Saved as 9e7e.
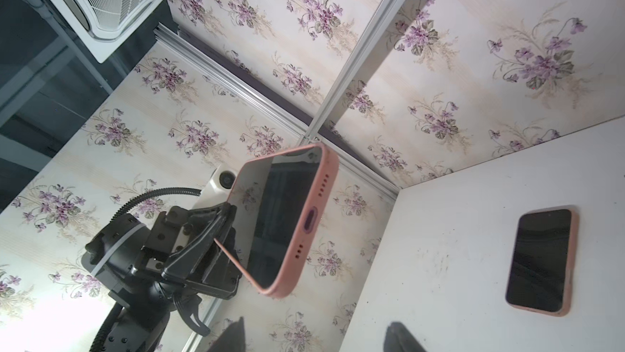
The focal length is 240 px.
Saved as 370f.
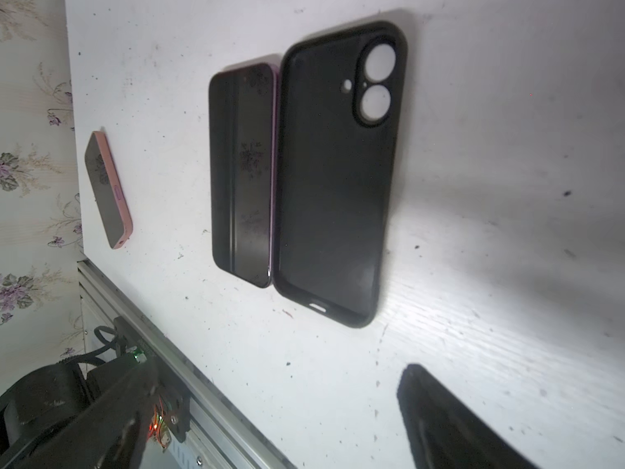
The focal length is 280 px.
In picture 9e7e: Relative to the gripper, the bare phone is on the right.
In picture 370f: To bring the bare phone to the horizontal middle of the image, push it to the right.
